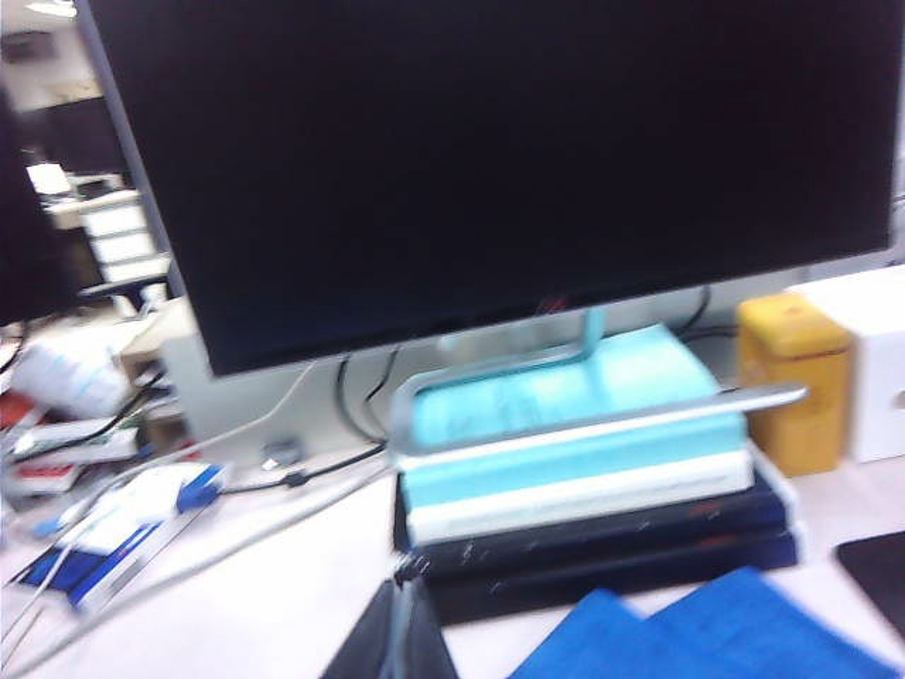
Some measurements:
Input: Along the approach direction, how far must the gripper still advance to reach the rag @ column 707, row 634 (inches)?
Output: 8
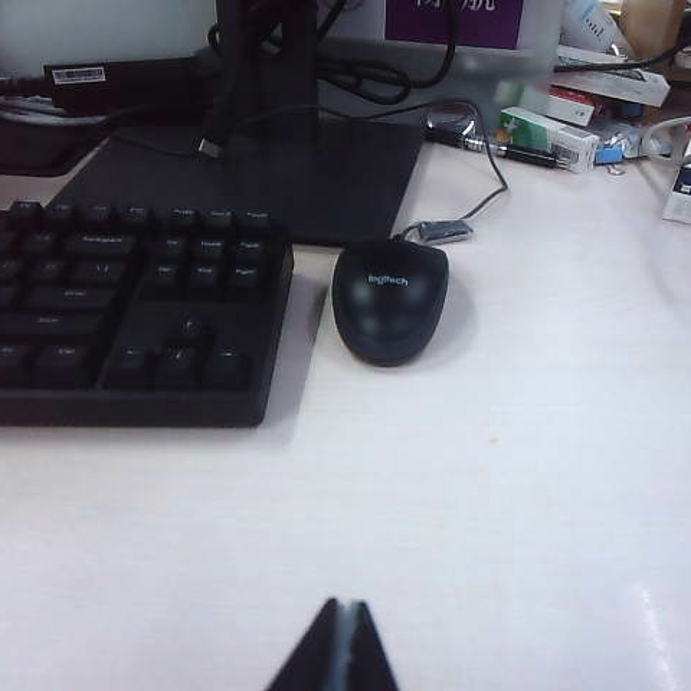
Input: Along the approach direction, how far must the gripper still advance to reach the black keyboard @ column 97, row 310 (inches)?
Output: 8
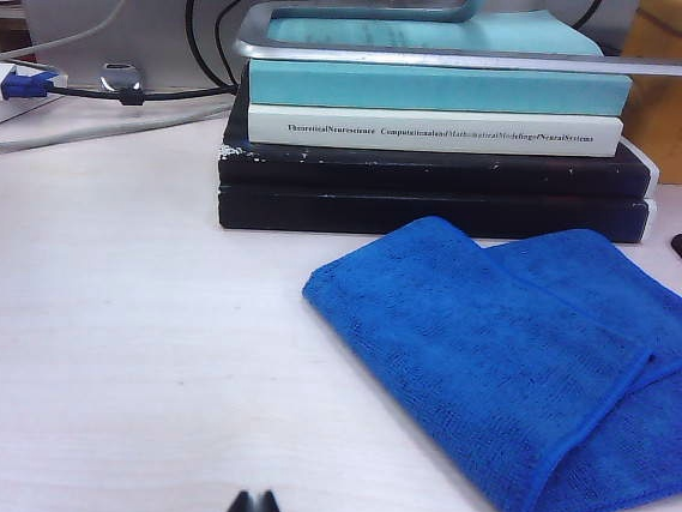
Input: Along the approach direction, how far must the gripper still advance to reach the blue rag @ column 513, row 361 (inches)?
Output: 6
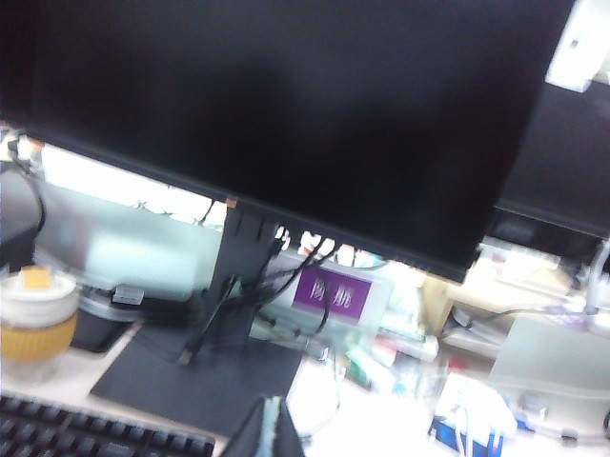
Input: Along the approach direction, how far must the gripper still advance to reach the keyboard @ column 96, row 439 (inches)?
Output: 8
